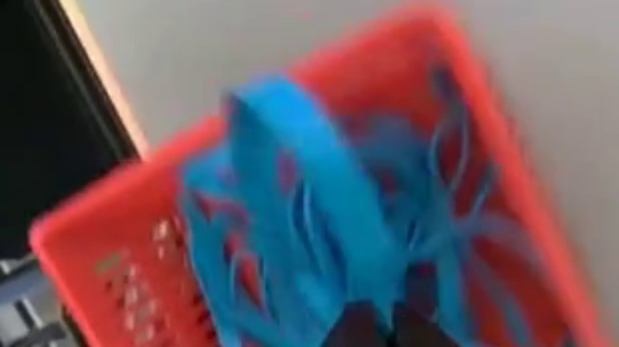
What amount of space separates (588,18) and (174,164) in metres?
0.11

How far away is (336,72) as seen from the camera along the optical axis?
149mm

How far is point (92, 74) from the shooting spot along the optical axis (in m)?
0.25

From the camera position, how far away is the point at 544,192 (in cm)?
17.7

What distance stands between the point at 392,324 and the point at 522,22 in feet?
0.34

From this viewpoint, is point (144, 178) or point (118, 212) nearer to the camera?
point (144, 178)

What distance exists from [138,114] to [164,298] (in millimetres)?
69

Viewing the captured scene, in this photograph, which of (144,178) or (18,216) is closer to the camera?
(144,178)

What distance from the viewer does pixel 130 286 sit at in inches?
8.47

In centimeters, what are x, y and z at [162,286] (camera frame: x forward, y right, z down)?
(22.2, -5.0, 3.9)

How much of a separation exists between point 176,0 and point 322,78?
3.57 inches

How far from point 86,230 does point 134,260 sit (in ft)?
0.07

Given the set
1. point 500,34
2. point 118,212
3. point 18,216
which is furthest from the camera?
point 18,216

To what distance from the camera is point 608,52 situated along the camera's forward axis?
16.0 cm

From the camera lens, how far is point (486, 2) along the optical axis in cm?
17.1

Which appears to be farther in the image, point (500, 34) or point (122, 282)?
point (122, 282)

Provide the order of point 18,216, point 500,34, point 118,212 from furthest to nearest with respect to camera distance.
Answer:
point 18,216 → point 118,212 → point 500,34

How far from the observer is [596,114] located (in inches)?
6.51

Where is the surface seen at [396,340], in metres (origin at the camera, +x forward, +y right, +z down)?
(0.088, 0.012, 0.023)

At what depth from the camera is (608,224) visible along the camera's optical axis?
0.564ft

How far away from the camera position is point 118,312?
0.697 feet

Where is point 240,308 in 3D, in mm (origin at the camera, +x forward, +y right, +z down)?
(211, -22, 44)

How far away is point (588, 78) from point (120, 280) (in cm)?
15.2
